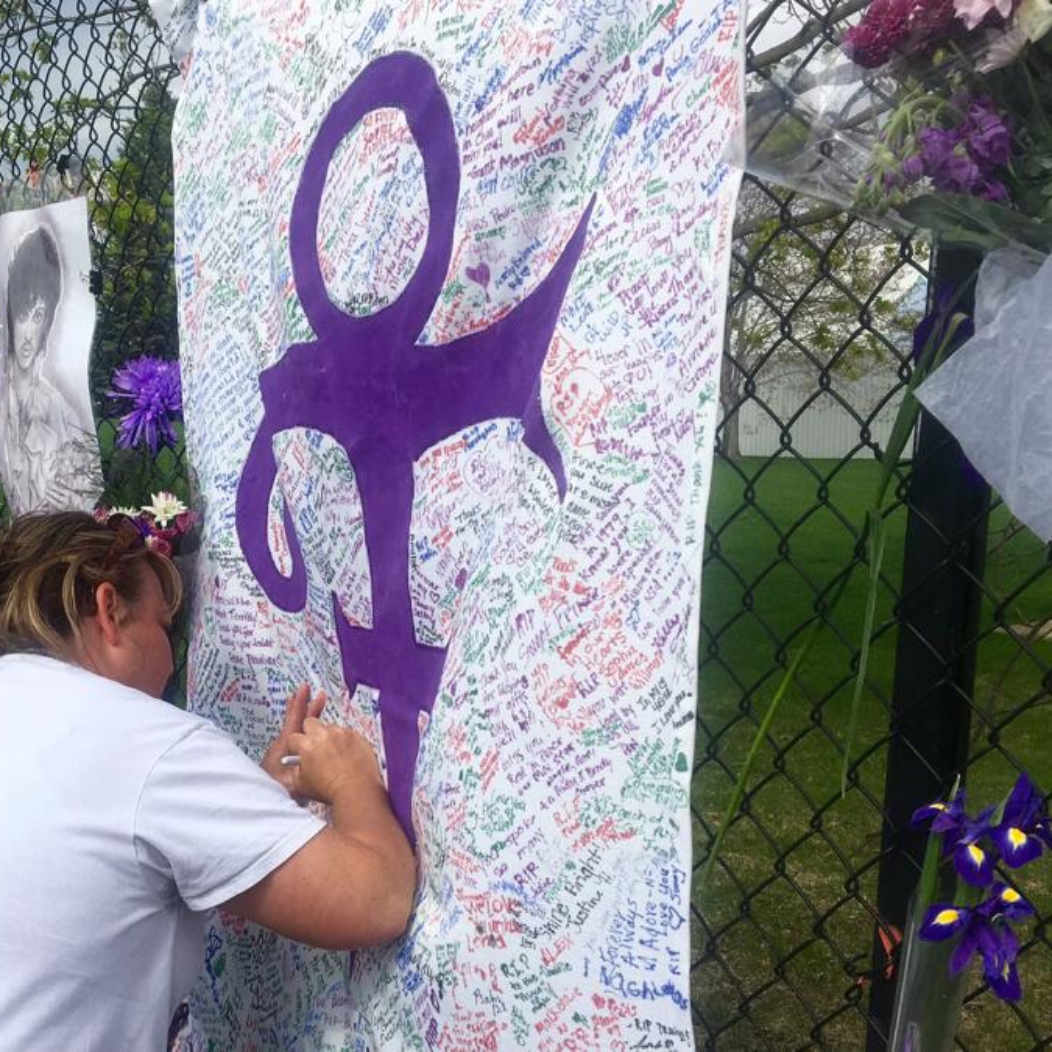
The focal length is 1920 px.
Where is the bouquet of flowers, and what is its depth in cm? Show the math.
Location: (967, 910)
Edge pixels: (917, 1051), (1023, 773)
Apparent size = sqrt((1023 - 917)^2 + (1051 - 773)^2) = 298 px
True size ≈ 35.2 cm
Distance from the camera = focal length * true size / apparent size = 1920 * 35.2 / 298 = 226.8 cm
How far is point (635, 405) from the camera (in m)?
2.292
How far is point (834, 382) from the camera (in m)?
2.571
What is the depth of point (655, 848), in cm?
226.4
